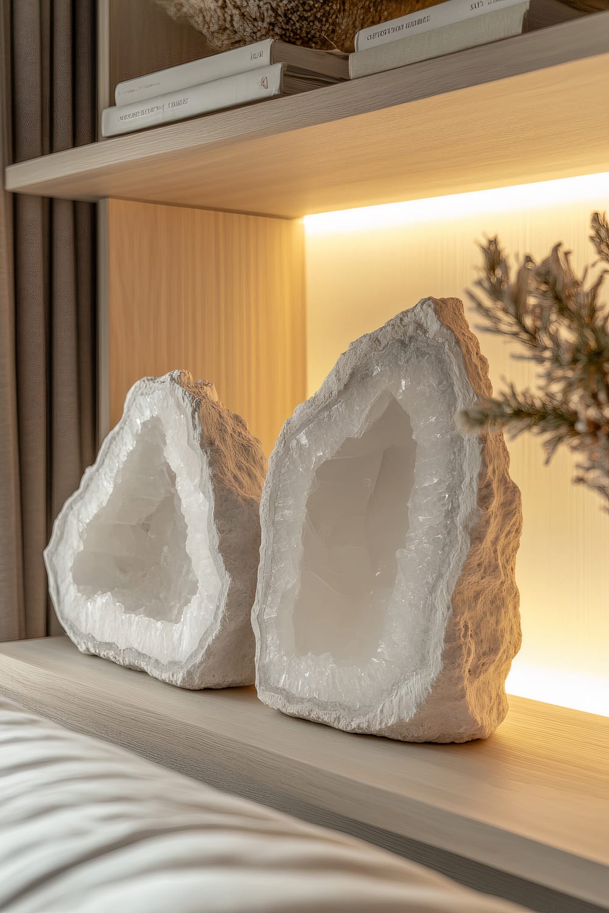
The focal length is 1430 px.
**Question:** Does the book spine located at (195, 101) measure less than 0.06 m from side to side? Return a boolean.
**Answer:** True

**Question:** Looking at this photo, what's the depth of the book spine located at (195, 101)? Answer in a sentence.
**Answer:** In camera coordinates, the book spine located at (195, 101) has a depth of 1.34 m.

**Question:** Guess how far the stack of white books located at (220, 84) is from the lens. Answer in a sentence.
**Answer:** From the viewpoint of this photo, the stack of white books located at (220, 84) is 1.32 m away.

**Question:** distance camera the white book located at (231, 67)
Answer in a sentence.
**Answer:** The camera sees the white book located at (231, 67) at a depth of 1.31 m.

**Question:** What distance is there between the stack of white books located at (220, 84) and the book spine located at (195, 101)? Answer in a sentence.
**Answer:** The estimated distance from the book spine located at (195, 101) to the stack of white books located at (220, 84) is 0.04 m.

